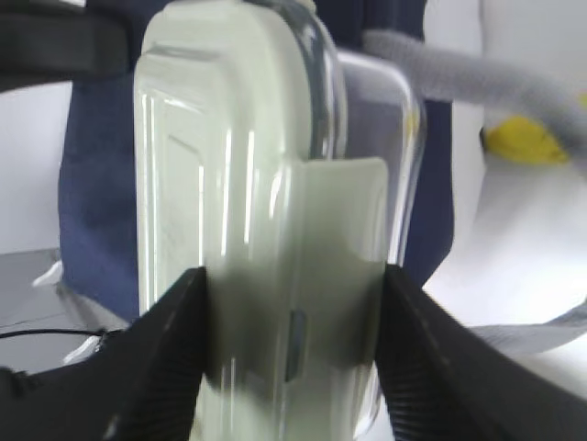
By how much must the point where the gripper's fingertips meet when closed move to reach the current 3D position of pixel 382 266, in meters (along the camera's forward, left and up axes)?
(-0.014, -0.022, 0.010)

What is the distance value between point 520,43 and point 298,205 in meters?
0.27

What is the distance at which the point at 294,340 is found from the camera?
94 mm

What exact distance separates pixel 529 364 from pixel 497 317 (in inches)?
1.32

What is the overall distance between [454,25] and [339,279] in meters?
0.28

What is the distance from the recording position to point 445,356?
0.254 feet

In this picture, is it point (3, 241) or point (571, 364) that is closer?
point (571, 364)

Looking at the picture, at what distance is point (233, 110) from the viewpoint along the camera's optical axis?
0.09 m

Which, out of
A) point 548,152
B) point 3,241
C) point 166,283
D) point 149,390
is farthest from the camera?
point 3,241

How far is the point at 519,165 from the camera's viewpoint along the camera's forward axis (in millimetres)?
290

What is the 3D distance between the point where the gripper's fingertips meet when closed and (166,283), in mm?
44

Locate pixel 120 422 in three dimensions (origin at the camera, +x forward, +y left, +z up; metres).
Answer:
(0.060, 0.023, -0.029)

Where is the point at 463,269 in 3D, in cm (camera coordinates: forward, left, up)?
(31.6, -11.7, -4.6)

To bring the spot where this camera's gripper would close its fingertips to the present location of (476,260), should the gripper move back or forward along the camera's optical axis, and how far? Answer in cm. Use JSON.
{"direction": "forward", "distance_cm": 18.9}

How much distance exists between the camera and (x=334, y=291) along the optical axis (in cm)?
9.4

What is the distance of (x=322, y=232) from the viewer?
0.09m

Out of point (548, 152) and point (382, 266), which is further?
point (548, 152)

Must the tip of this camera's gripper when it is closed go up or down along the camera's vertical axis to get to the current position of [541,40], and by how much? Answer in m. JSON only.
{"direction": "up", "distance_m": 0.126}

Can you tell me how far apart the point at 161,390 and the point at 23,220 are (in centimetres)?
85.7

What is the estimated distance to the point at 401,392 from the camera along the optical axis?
0.321 ft

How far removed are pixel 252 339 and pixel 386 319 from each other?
0.104 feet

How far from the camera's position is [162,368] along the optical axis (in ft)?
0.26

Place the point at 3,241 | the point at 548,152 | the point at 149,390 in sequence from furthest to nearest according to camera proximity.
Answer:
the point at 3,241 → the point at 548,152 → the point at 149,390

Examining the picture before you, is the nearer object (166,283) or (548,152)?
(166,283)

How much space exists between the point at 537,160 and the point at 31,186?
0.78m

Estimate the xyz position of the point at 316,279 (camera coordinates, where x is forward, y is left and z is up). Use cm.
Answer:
(9.1, -0.4, -1.5)

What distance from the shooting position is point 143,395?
0.228 feet
